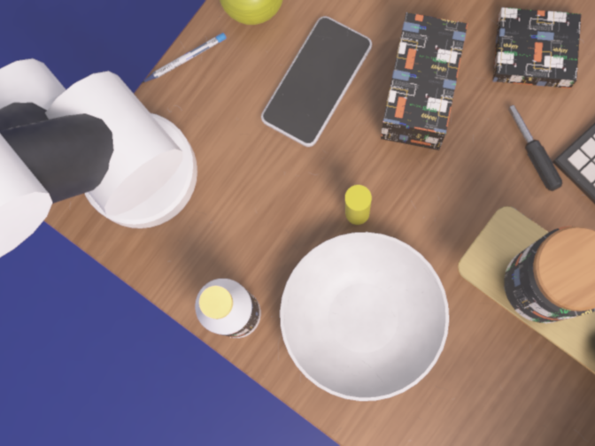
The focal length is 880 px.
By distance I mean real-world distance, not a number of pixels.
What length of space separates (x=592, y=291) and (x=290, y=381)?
1.153 feet

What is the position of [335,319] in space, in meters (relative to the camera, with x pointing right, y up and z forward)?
(0.041, -0.105, 0.948)

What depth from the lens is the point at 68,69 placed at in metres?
1.78

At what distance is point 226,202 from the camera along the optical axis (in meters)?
0.98

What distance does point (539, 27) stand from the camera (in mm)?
966

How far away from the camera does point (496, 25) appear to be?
39.28 inches

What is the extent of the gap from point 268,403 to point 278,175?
2.534 feet

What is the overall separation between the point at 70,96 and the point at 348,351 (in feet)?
1.28

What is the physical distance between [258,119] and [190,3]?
2.888ft

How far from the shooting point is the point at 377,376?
92.2 centimetres

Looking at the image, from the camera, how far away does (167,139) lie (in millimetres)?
844

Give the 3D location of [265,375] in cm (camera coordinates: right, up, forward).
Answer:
(-3.5, -16.5, 94.6)

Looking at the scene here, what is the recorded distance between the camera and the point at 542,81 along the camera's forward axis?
96.9cm

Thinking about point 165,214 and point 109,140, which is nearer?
point 109,140

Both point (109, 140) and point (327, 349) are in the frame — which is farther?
point (327, 349)

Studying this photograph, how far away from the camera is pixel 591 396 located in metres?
0.92
